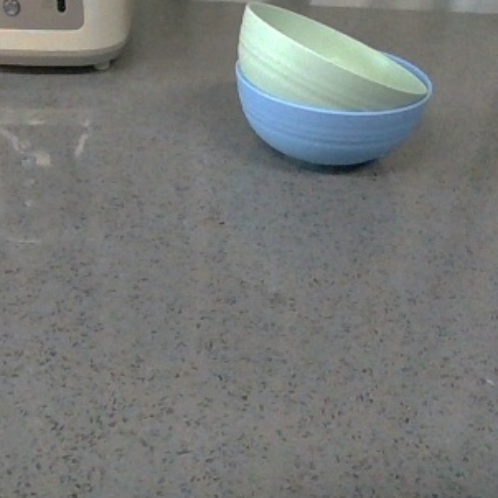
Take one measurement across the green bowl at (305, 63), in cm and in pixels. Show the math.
Real size ≈ 12.0 cm
Edges: (239, 39), (418, 98)
Size in the image = sqrt((418 - 239)^2 + (98 - 39)^2) = 188 px
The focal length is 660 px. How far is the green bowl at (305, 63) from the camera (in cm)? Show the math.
Distance from the camera = focal length * real size / size in the image = 660 * 12.0 / 188 = 42.1 cm
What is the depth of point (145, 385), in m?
0.284
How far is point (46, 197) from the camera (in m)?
0.412
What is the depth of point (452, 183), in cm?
44.4
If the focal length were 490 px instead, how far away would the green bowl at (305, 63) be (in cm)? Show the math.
Distance from the camera = focal length * real size / size in the image = 490 * 12.0 / 188 = 31.3 cm
